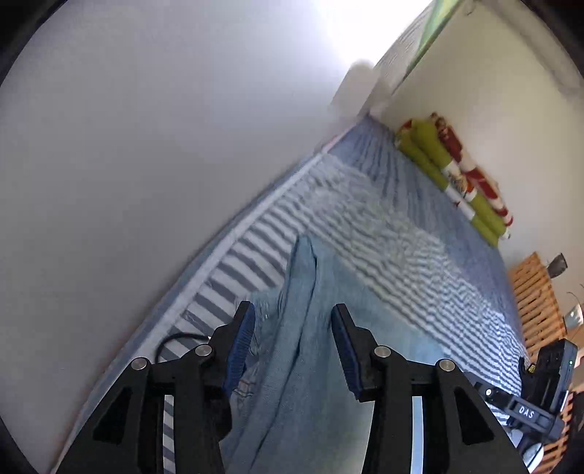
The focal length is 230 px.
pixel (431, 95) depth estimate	103 centimetres
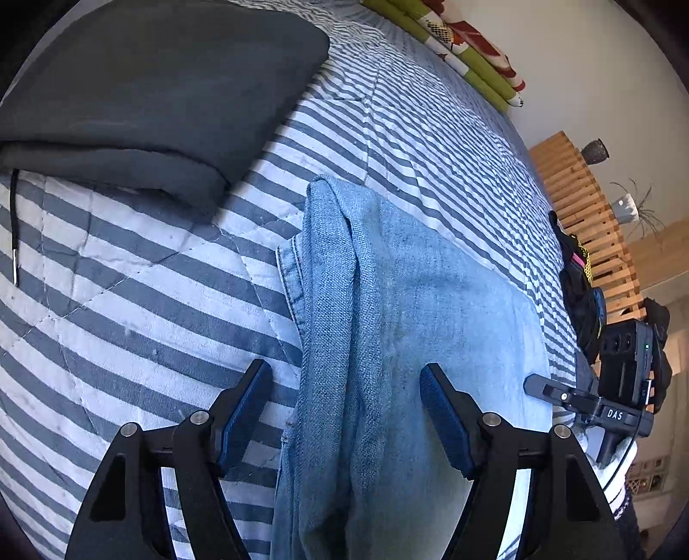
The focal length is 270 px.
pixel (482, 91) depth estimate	94 centimetres
